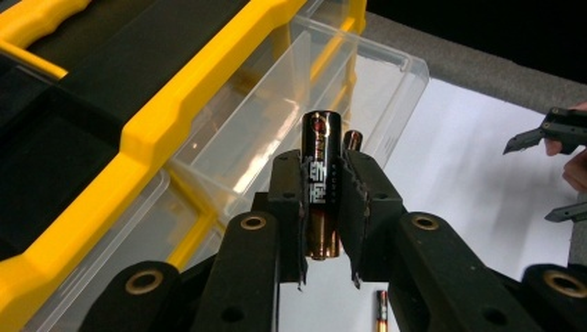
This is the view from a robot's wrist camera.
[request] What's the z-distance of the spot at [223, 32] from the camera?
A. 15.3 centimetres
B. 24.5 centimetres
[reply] A
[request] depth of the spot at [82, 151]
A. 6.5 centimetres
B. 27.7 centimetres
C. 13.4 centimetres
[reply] C
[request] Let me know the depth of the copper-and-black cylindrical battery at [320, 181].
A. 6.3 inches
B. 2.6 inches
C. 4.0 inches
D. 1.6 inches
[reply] C
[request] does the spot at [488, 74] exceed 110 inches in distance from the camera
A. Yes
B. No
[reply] B
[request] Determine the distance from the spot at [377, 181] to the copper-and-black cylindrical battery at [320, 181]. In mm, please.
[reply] 22 millimetres.
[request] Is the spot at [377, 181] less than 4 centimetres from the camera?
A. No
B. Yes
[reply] A
